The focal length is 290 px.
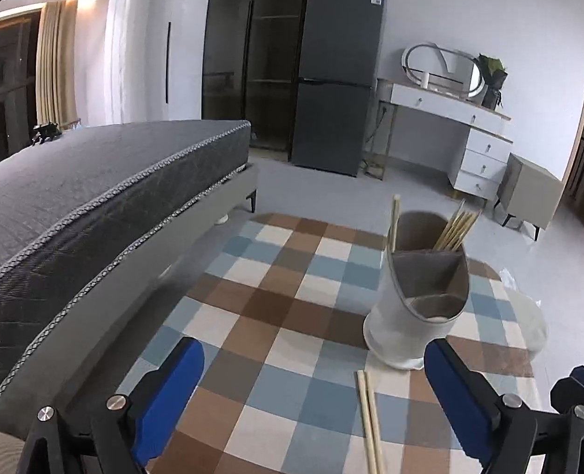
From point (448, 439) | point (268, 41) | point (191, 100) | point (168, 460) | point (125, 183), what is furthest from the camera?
point (191, 100)

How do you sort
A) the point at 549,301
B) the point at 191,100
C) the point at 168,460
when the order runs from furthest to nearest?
the point at 191,100
the point at 549,301
the point at 168,460

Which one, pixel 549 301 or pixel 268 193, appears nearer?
pixel 549 301

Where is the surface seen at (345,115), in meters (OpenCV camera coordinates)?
(0.330, -0.790, 1.710)

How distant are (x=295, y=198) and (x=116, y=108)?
6.197ft

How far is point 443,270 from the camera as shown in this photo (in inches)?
11.91

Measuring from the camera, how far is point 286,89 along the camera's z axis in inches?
72.39

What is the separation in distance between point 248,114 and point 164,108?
2.689 feet

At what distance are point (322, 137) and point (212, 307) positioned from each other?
1.667m

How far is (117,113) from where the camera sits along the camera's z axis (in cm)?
201.9

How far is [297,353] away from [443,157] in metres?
2.298

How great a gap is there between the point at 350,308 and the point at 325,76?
5.399 ft

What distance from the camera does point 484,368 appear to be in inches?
12.33

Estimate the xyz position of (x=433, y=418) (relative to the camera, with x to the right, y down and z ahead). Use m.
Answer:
(0.165, 0.211, 0.257)

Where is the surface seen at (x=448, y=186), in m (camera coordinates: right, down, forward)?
(1.183, -0.413, 1.943)

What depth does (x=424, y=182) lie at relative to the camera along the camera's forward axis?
2.033m

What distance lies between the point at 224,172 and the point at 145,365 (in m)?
0.865

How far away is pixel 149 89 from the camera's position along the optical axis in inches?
82.62

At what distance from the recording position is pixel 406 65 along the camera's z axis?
1754 mm

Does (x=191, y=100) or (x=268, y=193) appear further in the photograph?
(x=191, y=100)

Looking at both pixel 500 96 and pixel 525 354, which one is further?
pixel 500 96

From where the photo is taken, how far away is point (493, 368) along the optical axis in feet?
1.024

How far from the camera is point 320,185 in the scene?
1.740m
